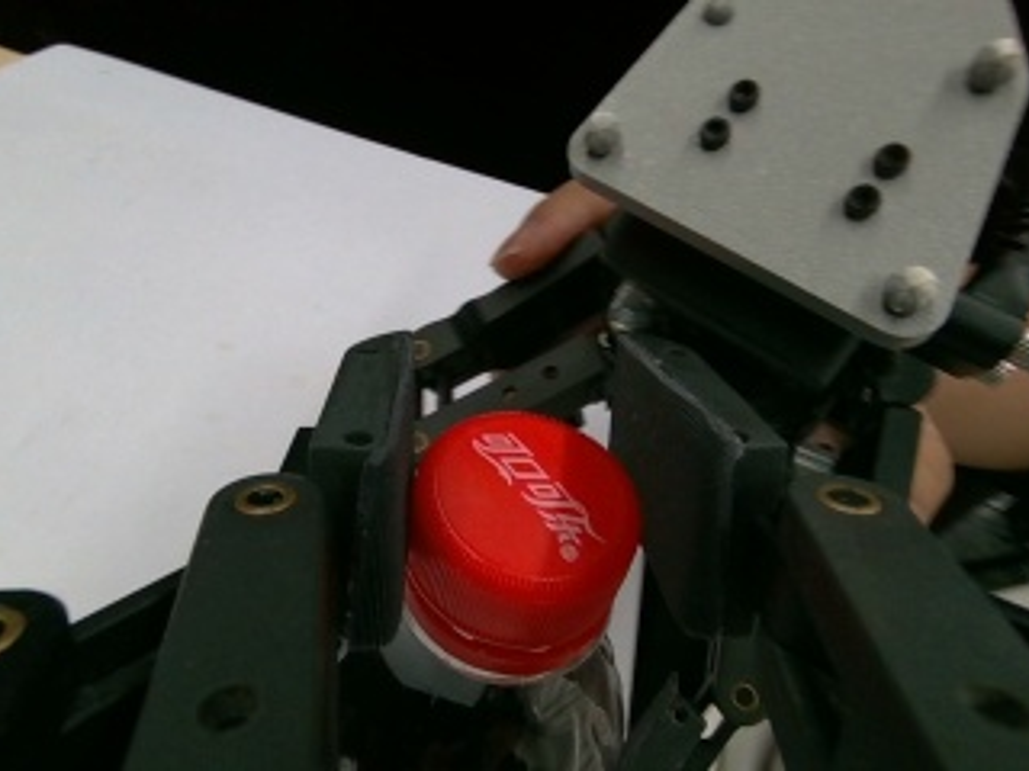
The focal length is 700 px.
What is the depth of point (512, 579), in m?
0.085
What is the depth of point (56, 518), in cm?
27.5
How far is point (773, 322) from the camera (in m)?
0.132
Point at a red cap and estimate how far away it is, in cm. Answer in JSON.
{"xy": [522, 538], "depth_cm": 8.9}
